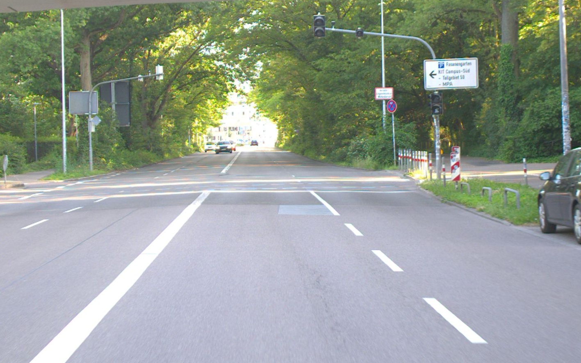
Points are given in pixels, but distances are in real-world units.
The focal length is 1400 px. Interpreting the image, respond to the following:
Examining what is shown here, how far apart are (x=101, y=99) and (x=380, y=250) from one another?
193 ft

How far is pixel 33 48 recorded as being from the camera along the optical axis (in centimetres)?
7339

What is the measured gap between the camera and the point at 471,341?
10.8 meters

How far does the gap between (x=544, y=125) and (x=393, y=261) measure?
4887cm

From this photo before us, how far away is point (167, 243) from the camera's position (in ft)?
66.7

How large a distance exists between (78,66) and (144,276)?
2250 inches

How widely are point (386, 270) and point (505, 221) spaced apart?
10.7m

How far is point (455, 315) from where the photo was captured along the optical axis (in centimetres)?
1250

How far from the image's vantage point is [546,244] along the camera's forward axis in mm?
21308

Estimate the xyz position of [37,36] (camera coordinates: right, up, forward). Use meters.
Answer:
(-13.30, 7.60, 73.55)

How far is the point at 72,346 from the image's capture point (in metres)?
10.4

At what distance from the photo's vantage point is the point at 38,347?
10.4 metres

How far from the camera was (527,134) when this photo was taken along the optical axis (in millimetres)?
67670

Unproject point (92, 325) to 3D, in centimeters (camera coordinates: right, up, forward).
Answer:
(-162, -117, 1150)

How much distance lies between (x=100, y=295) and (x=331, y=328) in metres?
3.25

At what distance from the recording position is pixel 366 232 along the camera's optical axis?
914 inches

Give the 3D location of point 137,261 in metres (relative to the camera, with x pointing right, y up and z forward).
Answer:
(-1.91, -0.99, 17.50)
